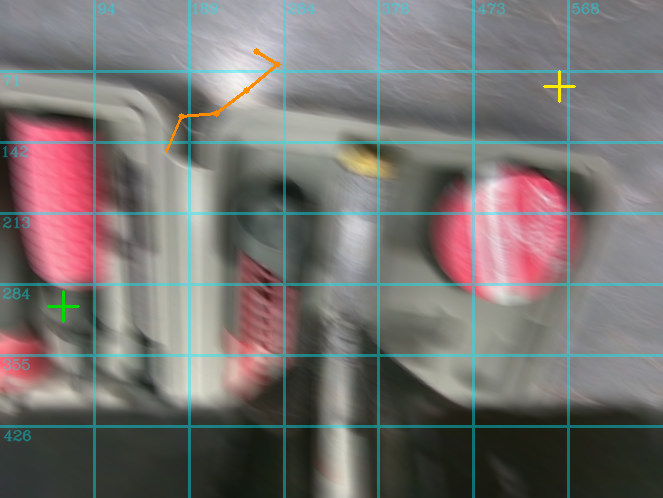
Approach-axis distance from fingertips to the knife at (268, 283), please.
12 millimeters
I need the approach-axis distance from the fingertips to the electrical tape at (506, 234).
14 millimeters
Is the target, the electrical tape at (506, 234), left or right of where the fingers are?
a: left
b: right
b
